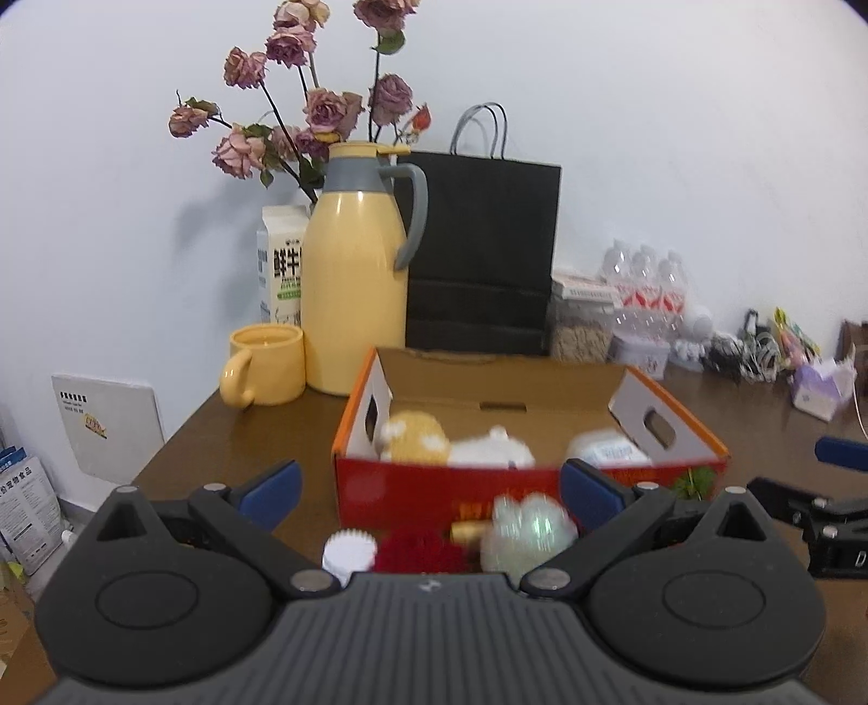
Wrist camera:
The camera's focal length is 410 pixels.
If the yellow mug were slid sideways to the nearer side edge of the photo, which edge would it reach, right or left?
left
To shove the yellow mug toward the middle of the image, which side of it do you press on, right or left?
left
Scanning the photo from top to bottom, which of the yellow jug or the yellow mug would you reach last?
the yellow mug
